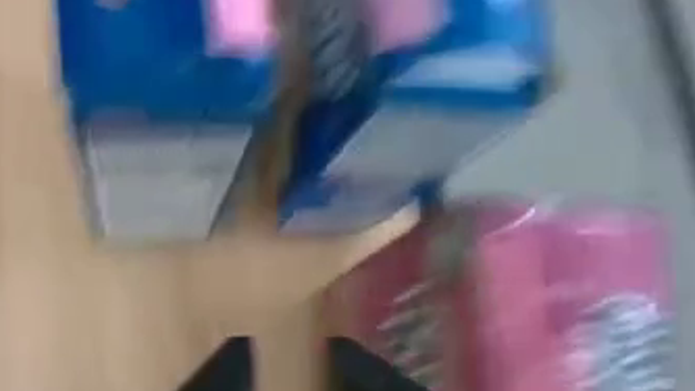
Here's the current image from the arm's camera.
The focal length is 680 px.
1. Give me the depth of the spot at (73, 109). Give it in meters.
0.127 meters
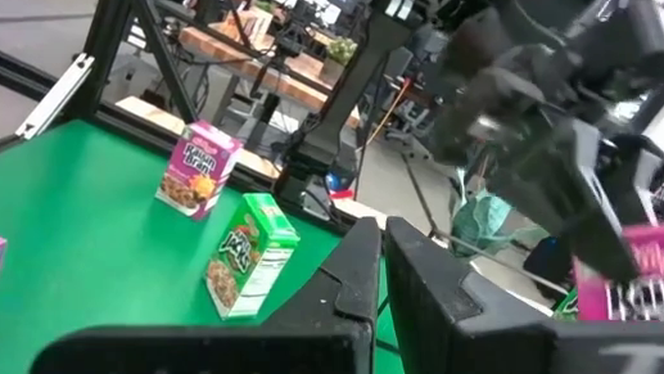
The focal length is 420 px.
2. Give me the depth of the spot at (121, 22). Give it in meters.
0.629 meters
